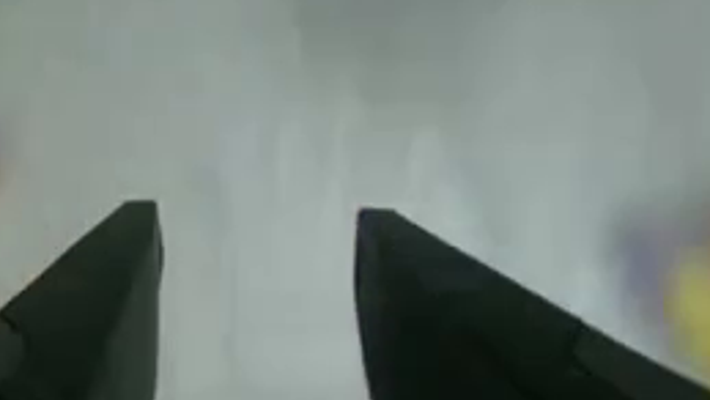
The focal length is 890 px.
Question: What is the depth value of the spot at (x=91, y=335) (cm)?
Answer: The spot at (x=91, y=335) sits 6.9 centimetres from the camera.

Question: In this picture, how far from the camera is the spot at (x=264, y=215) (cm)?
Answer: The distance between the lens and the spot at (x=264, y=215) is 34.2 centimetres.

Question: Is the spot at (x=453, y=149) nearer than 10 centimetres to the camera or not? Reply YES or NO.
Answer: NO

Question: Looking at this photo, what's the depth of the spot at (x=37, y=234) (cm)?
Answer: From where the picture was taken, the spot at (x=37, y=234) is about 33.3 centimetres away.

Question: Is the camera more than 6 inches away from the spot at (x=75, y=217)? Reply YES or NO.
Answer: YES

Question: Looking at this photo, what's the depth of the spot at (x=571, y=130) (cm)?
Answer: Relative to the camera, the spot at (x=571, y=130) sits at a depth of 35.9 centimetres.

